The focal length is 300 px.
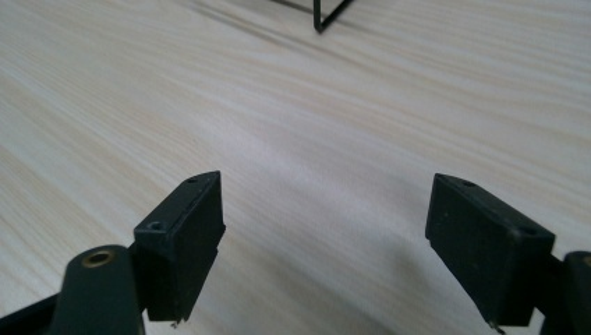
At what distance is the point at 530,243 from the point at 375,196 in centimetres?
7.0

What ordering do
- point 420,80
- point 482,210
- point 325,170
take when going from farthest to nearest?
1. point 420,80
2. point 325,170
3. point 482,210

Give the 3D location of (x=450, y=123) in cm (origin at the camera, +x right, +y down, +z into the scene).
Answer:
(7.5, -2.1, 14.6)

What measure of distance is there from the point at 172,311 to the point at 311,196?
0.252 ft

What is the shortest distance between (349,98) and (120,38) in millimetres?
159

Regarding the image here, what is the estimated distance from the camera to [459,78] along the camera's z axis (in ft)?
0.52

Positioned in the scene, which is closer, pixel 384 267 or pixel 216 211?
pixel 216 211

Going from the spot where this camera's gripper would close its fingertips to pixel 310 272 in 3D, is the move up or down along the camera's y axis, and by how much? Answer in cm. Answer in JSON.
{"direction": "down", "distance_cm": 3.5}

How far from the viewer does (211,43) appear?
19.0cm

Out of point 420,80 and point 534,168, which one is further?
point 420,80

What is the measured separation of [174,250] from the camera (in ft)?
0.21

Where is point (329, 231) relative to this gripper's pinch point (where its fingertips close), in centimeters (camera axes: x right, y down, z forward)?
(0.5, 2.0, 1.3)

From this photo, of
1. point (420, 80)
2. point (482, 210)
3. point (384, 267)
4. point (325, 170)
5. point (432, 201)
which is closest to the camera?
point (482, 210)

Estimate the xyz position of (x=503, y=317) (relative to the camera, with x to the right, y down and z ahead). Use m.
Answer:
(0.047, 0.034, 0.068)

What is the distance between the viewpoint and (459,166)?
0.442 ft

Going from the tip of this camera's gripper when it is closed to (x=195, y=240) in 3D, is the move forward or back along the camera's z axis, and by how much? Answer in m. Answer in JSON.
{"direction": "back", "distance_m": 0.036}

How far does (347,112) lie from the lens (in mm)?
154

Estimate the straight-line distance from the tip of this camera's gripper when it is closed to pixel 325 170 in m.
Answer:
0.03

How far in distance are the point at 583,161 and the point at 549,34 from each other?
8.4 cm

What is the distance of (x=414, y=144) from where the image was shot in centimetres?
14.2

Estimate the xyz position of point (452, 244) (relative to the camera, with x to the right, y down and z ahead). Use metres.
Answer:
(0.044, 0.022, 0.084)

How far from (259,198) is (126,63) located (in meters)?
0.13

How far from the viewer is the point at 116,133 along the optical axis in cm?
16.1

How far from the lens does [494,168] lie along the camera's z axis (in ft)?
0.44

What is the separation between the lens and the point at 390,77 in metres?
0.16

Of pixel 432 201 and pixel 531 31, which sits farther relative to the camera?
pixel 531 31

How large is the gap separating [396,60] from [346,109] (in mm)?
45
